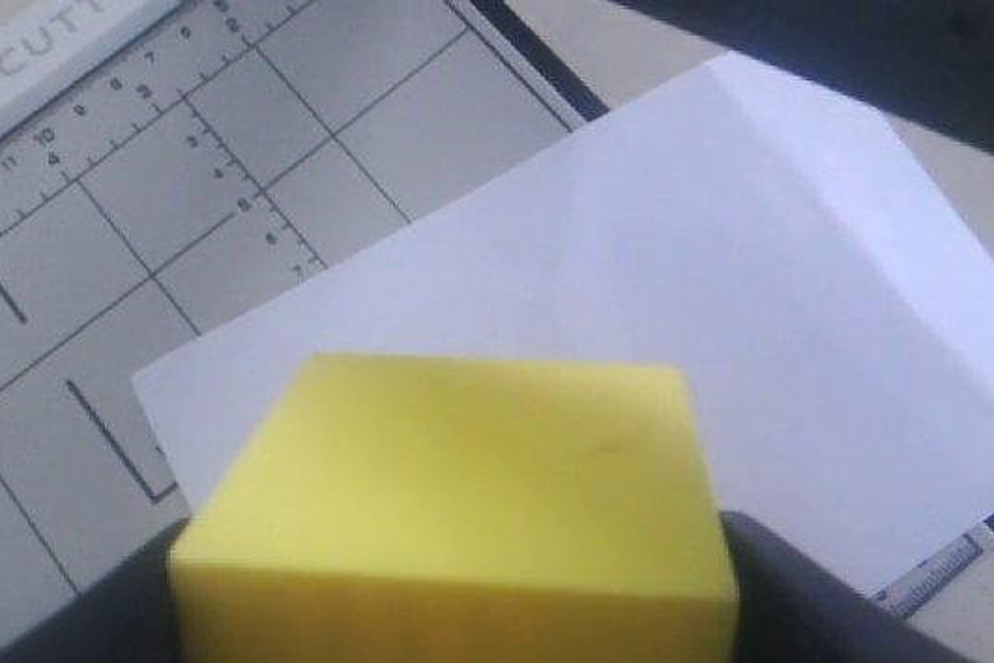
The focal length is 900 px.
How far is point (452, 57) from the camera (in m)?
0.207
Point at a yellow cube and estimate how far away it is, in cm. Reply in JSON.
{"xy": [480, 487], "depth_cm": 11.2}
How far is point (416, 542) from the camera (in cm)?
10.3
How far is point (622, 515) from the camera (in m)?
0.108
